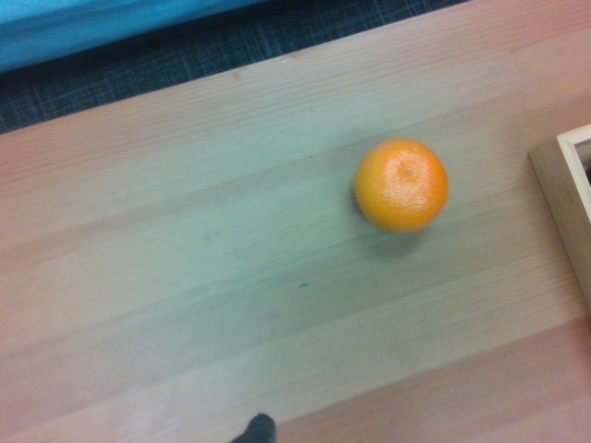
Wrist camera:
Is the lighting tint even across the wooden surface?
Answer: No, the middle of the surface looks greenish while the outer areas look pinker.
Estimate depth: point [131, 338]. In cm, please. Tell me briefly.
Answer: Close to 32.1 cm.
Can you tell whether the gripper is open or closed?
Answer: No, only a small dark tip shows at the bottom edge, so it isn't possible to tell.
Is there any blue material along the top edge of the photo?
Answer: Yes, at the top left.
